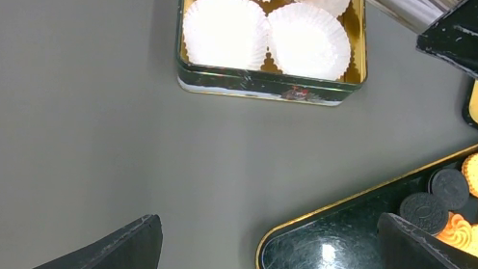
To look directly at the tray located at (317, 260), should a person facing the camera head-on turn right or left? Answer in JSON.
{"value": "left"}
With x increasing rightward, is the step dx from the tray located at (317, 260) to the image centre positive? Answer in JSON.
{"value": "no"}
